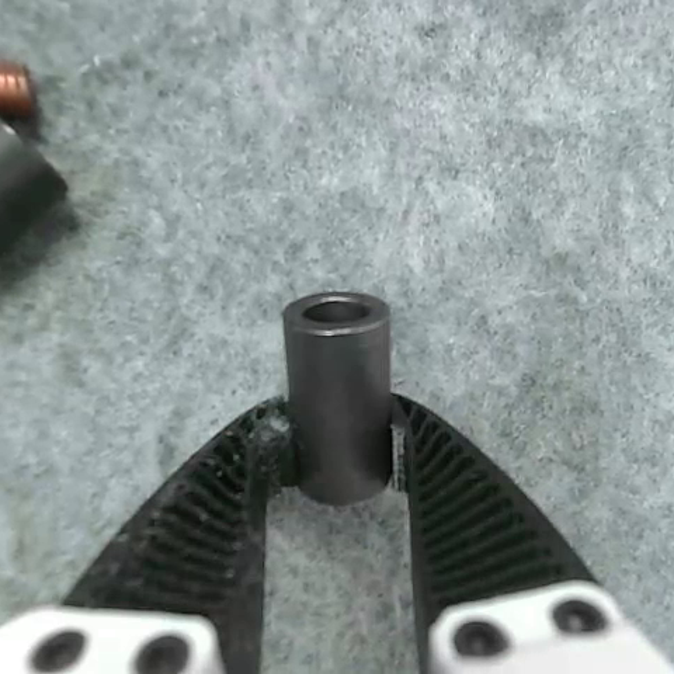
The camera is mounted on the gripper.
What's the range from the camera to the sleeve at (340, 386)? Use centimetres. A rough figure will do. 11
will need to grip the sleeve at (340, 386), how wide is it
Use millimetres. 19
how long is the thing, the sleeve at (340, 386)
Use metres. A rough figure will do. 0.04
